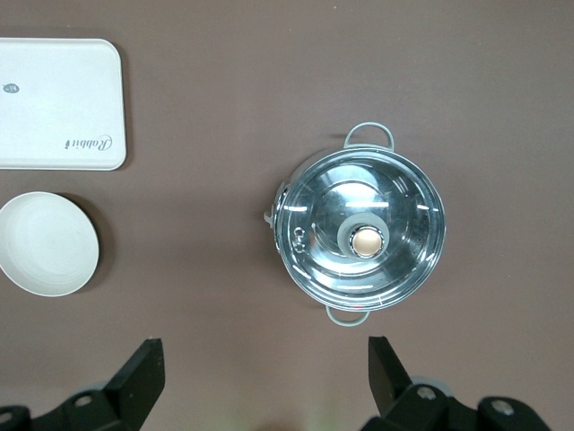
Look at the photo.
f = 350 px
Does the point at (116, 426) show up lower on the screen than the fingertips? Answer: Yes.
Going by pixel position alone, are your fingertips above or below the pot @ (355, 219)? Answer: In the picture, the fingertips are below the pot @ (355, 219).
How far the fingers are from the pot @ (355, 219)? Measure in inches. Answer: 12.8 in in a straight line.
